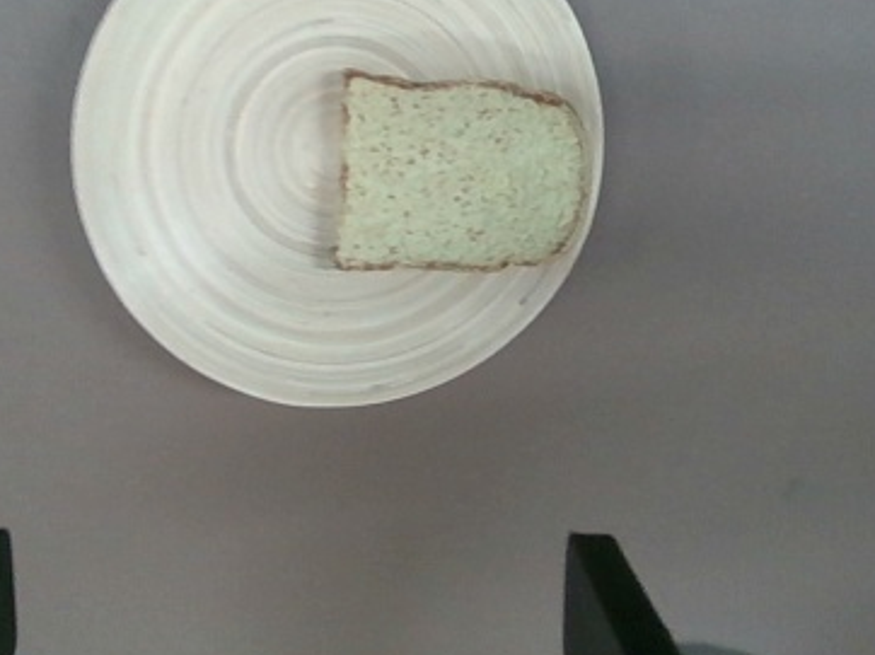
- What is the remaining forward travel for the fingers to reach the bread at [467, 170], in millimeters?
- 382 mm
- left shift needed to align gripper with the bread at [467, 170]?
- no
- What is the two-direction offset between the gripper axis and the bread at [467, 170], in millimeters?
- right: 78 mm, then up: 66 mm
